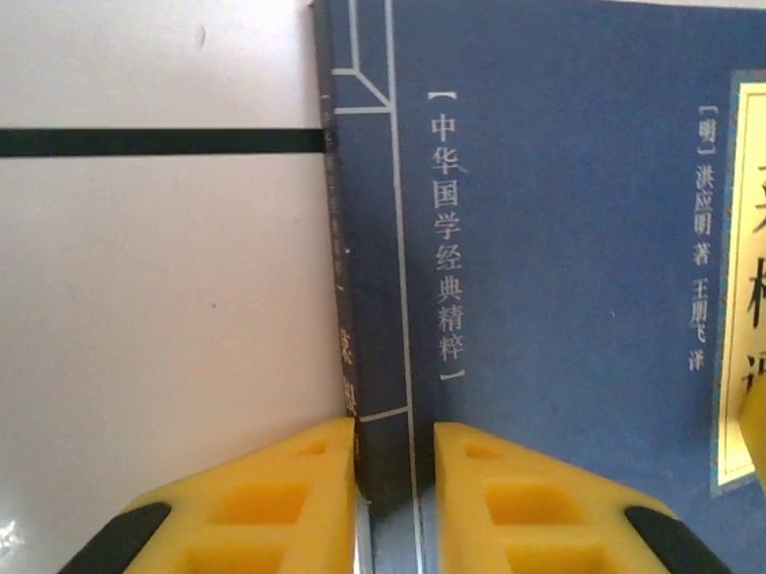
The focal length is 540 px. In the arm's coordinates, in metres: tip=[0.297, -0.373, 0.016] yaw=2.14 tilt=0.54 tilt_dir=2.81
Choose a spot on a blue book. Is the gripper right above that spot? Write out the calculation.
Blue book: at (576, 187)
Going straight down, the gripper lands at: (398, 446)
Offset right in the picture ≈ 0.033 m
Offset up in the picture ≈ 0.044 m
Picture right, in the arm's axes = (cos(yaw), sin(yaw)) = (cos(2.14), sin(2.14)) = (-0.539, 0.842)
Picture up, in the arm's axes = (-sin(yaw), cos(yaw)) = (-0.842, -0.539)
Move = offset right × picture right + offset up × picture up = 0.033 × (-0.539, 0.842) + 0.044 × (-0.842, -0.539) = (-0.055, 0.004) m
New position = tip + move = (0.297, -0.373) + (-0.055, 0.004) = (0.242, -0.369) m
Distance to move = √((-0.055)² + 0.004²) = 0.055 m
Lined up (within 0.02 m)? 0.055 ≥ 0.02, so no
